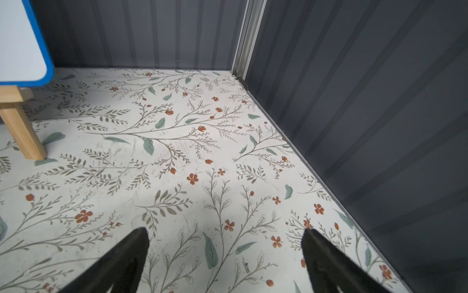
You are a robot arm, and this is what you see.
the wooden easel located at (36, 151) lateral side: left
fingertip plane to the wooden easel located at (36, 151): 11.7 centimetres
